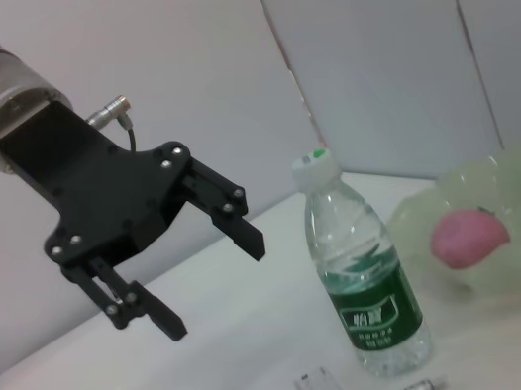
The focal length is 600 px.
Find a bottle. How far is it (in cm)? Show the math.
Pixel: (365, 283)
Opposite edges: (311, 153), (403, 373)
Span in the image = √((403 − 311)² + (373 − 153)²) = 238 px
True span ≈ 17.9 cm
Depth = focal length × true span ÷ span in the image = 600 × 17.9 ÷ 238 = 45.1 cm
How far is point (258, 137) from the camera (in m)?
0.95
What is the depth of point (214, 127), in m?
0.92
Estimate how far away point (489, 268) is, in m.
0.45
